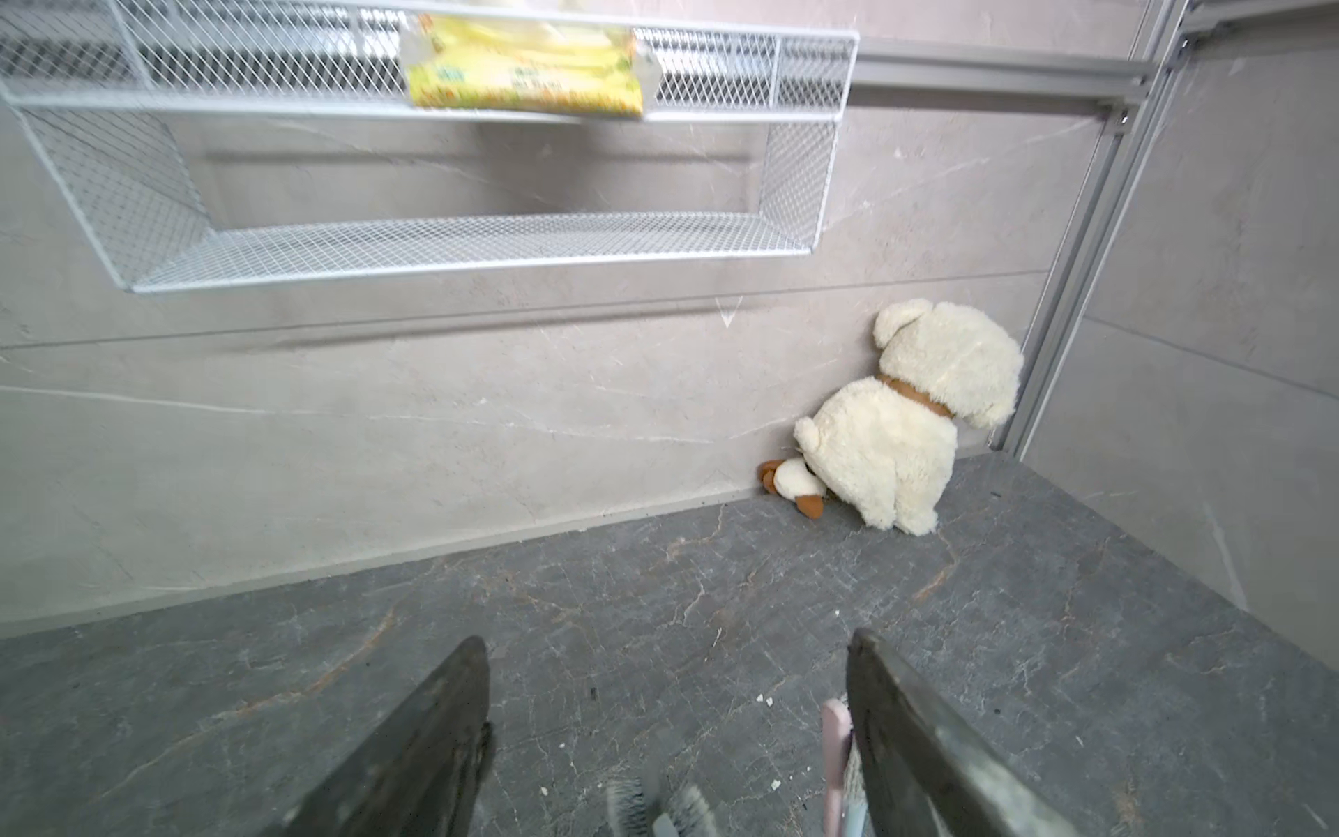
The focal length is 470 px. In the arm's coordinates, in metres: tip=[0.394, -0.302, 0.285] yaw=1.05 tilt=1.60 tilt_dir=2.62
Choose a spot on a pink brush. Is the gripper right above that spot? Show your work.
Pink brush: pixel (839, 739)
Going straight down, the gripper lands: below the picture
Offset right in the picture ≈ 0.066 m
Offset up in the picture ≈ 0.041 m
Picture right, in the arm's axes = (cos(yaw), sin(yaw)) = (cos(1.05), sin(1.05)) = (0.498, 0.867)
Picture up, in the arm's axes = (-sin(yaw), cos(yaw)) = (-0.867, 0.498)
Move = offset right * picture right + offset up * picture up = 0.066 * (0.498, 0.867) + 0.041 * (-0.867, 0.498) = (-0.003, 0.078) m
Target = tip + move = (0.394, -0.302) + (-0.003, 0.078) = (0.391, -0.224) m
Distance to move = sqrt((-0.003)^2 + 0.078^2) = 0.078 m
Lined up (within 0.02 m)? 0.078 >= 0.02, so no
